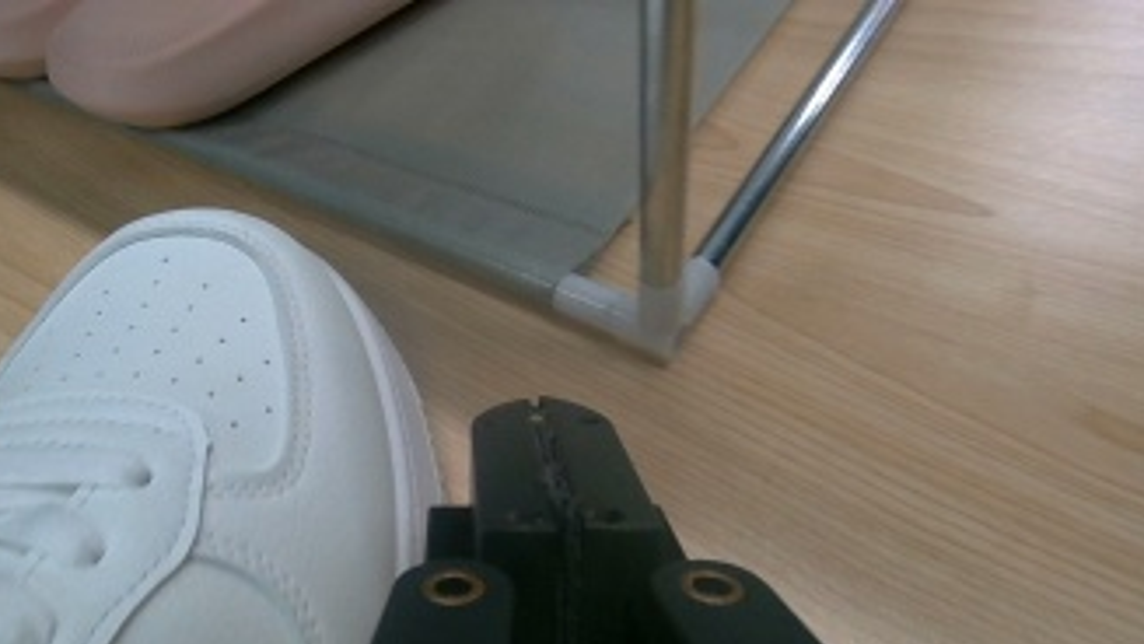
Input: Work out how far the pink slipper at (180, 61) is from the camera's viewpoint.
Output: ~26.2 centimeters.
